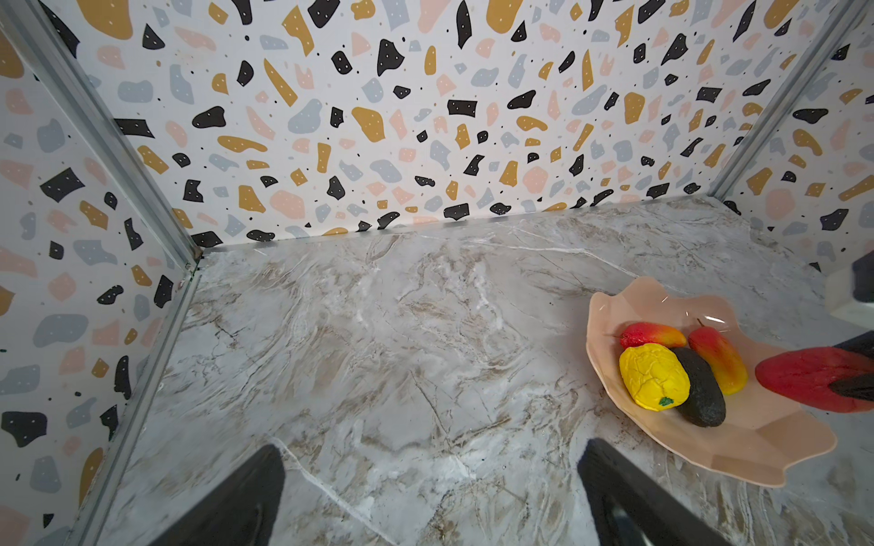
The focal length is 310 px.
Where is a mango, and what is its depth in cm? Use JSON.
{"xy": [644, 332], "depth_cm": 40.2}
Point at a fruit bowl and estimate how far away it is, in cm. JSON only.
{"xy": [769, 435], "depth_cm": 34.0}
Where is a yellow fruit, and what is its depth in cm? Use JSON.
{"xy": [651, 368], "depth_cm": 35.5}
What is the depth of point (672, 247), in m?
0.603
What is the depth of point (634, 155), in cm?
65.7
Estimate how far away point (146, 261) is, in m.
0.495
